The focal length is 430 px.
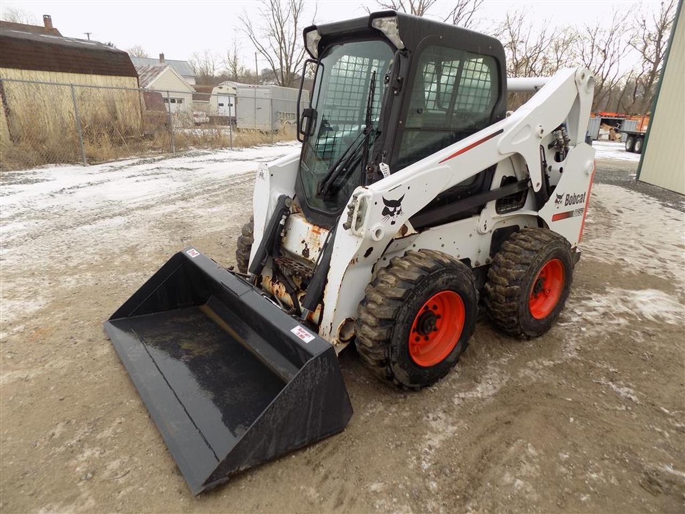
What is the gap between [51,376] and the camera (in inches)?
122

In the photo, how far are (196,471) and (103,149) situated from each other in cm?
1162

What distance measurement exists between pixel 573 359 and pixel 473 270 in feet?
3.55

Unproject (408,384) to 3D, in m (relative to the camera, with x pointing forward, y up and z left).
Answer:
(2.88, -0.85, -0.44)

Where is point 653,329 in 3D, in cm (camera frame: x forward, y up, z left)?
(412, -69, -296)

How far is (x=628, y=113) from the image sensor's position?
126 ft

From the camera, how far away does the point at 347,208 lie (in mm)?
2695

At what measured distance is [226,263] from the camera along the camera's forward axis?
17.5 ft

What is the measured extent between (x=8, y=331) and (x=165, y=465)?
92.1 inches

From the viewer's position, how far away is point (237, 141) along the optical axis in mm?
16828

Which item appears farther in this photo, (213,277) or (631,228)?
(631,228)

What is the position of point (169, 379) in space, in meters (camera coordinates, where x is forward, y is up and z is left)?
(2.86, -0.81, 1.14)

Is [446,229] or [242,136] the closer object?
[446,229]

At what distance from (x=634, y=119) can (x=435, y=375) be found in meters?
33.6

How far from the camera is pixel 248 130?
20.2 m

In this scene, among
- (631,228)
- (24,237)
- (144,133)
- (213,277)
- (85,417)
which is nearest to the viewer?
(85,417)

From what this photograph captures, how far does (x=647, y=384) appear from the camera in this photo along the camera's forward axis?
3.29 meters

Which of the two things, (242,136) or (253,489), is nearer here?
(253,489)

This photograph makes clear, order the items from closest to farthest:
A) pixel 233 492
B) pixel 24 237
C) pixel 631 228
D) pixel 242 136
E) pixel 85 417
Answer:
pixel 233 492 → pixel 85 417 → pixel 24 237 → pixel 631 228 → pixel 242 136

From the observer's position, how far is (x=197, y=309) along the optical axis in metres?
3.72

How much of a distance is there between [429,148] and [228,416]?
88.5 inches

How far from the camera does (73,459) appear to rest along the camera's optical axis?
241 cm

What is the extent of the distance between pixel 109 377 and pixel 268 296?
125cm
